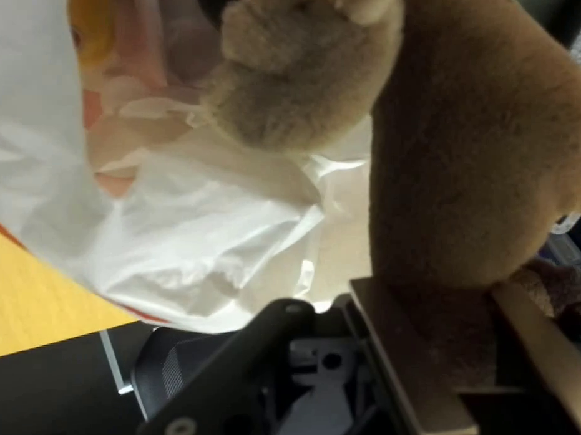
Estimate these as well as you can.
Which is closer to the camera if you compare the brown plush toy at (462, 151) and pixel (60, 320)?
brown plush toy at (462, 151)
Pixel (566, 406) or pixel (7, 128): which one is farther away from the camera?
pixel (7, 128)
Which object has the greater depth, pixel (186, 31) or pixel (490, 196)?
pixel (186, 31)
How far back from the lens is pixel (557, 75)? Measure in cm. Round it. Digits only.
11
